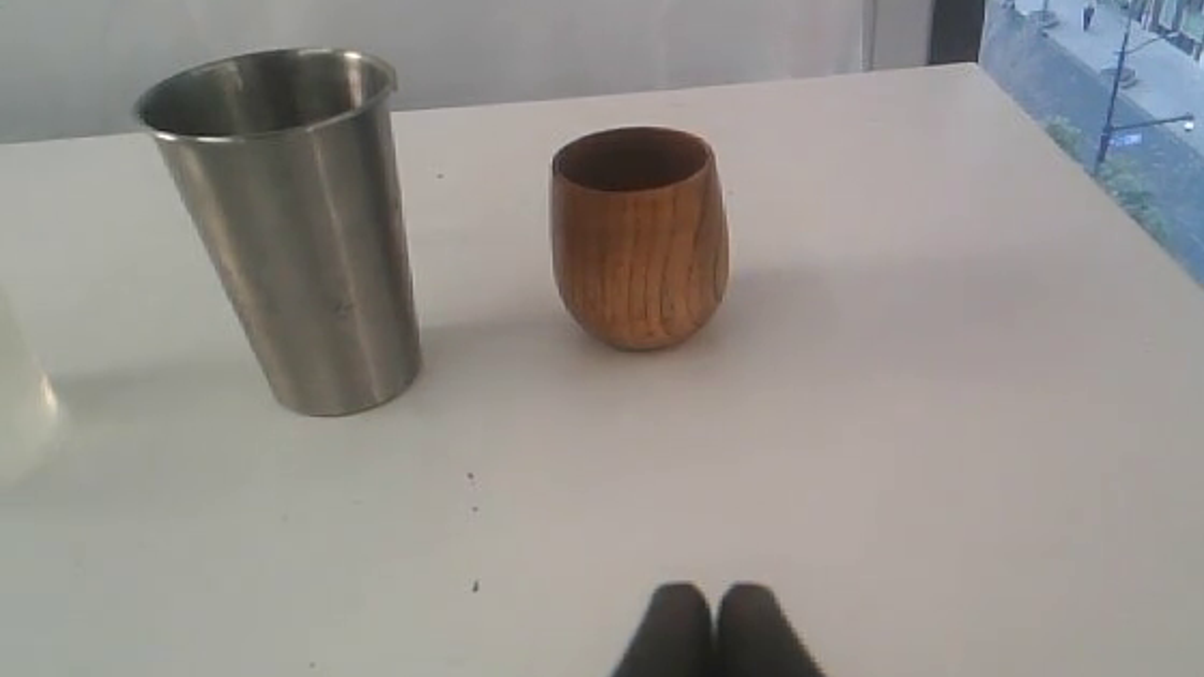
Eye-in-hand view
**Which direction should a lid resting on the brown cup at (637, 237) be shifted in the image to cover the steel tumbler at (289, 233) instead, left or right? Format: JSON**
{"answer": "left"}

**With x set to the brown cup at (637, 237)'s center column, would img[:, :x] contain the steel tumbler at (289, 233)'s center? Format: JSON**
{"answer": "yes"}

